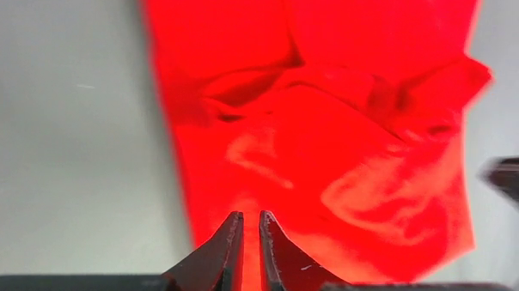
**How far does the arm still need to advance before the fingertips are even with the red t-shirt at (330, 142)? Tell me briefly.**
The axial distance from the jaws to the red t-shirt at (330, 142) is 0.069 metres.

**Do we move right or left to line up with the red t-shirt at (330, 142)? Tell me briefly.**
With the gripper as reference, the red t-shirt at (330, 142) sits to the right.

